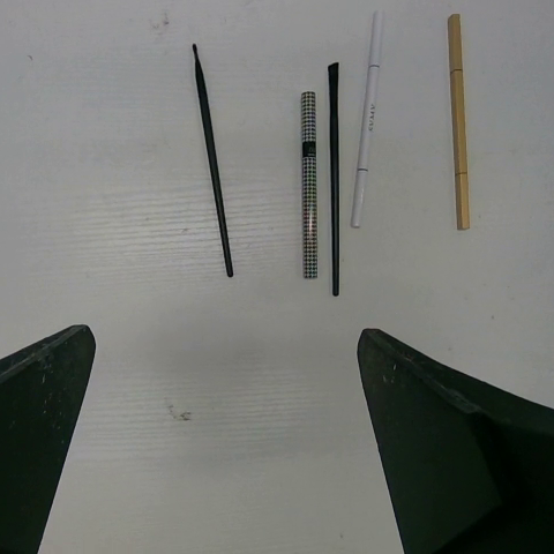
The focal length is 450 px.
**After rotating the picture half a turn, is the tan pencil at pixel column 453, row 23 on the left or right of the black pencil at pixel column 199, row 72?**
left

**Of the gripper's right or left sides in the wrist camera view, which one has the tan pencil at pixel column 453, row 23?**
right

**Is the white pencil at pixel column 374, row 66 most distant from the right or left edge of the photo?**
left

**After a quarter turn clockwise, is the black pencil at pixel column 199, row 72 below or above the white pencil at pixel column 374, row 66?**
above

